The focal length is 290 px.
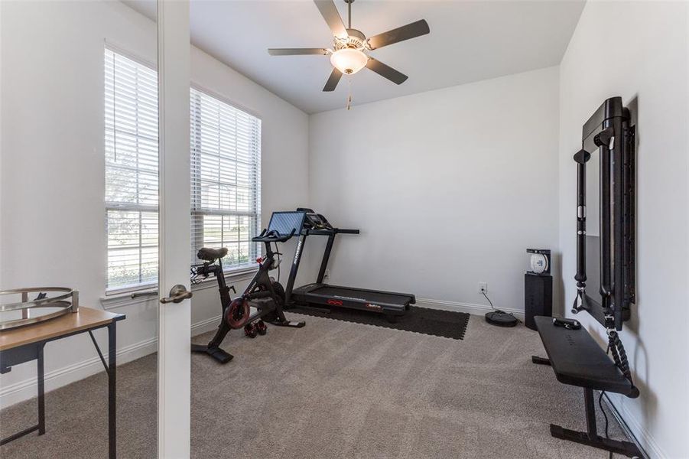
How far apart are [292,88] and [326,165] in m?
1.30

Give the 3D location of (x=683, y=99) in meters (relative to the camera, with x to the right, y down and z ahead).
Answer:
(1.45, -0.56, 1.25)

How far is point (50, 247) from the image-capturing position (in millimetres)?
1232

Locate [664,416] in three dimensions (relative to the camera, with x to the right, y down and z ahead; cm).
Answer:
(148, 86, 135)

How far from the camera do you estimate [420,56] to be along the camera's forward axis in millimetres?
3238

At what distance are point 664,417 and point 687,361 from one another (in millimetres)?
366

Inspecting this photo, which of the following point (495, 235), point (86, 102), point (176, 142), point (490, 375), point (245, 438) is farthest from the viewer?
point (495, 235)

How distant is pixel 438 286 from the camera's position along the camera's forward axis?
4.09m

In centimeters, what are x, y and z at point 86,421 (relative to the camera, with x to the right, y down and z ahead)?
(-125, 92, 141)

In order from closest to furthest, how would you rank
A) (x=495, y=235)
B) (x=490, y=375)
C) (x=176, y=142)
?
(x=176, y=142), (x=490, y=375), (x=495, y=235)

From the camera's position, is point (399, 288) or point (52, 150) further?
point (399, 288)

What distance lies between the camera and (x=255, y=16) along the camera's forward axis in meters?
2.62

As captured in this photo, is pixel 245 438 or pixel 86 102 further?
pixel 245 438

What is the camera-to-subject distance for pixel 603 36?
6.95ft

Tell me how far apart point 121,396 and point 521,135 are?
4391 millimetres

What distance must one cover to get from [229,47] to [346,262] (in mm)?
3212

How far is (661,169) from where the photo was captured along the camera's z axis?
4.61 ft

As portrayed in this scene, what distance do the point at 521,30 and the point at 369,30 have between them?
1.46m

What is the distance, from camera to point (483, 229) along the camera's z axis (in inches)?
151

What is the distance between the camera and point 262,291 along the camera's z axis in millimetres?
3338

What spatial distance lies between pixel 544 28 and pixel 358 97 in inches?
90.0

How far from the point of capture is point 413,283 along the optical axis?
4.25m

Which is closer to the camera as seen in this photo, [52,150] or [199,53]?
[52,150]
